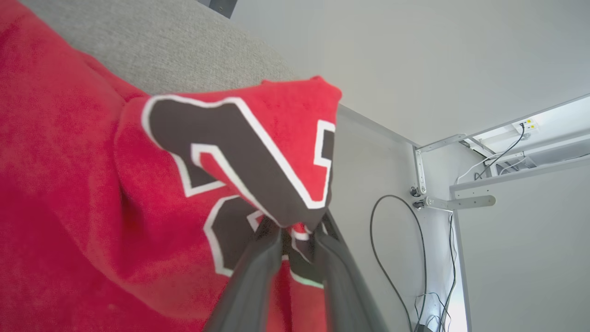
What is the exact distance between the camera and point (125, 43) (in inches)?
6.90

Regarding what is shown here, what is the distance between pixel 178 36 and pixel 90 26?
66mm

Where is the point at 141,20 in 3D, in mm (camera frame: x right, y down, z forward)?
(-131, -126, 191)

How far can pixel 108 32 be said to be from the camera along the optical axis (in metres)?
0.170

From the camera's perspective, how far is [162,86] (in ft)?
0.603

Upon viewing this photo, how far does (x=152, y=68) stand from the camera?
0.601 feet

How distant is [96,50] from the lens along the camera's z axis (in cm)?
16.1

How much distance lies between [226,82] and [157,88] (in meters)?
0.066

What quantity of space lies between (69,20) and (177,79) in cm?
8.0

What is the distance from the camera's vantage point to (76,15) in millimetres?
160

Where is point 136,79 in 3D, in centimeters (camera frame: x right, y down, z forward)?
(-12.0, -6.7, 17.2)

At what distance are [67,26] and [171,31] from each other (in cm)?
7.6

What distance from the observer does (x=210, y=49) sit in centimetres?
22.8

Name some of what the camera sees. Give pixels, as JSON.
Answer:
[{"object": "looping black cable", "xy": [371, 225]}, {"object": "metal bracket", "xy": [456, 202]}, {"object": "garment", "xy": [69, 184]}]

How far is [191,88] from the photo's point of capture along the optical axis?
0.655 feet
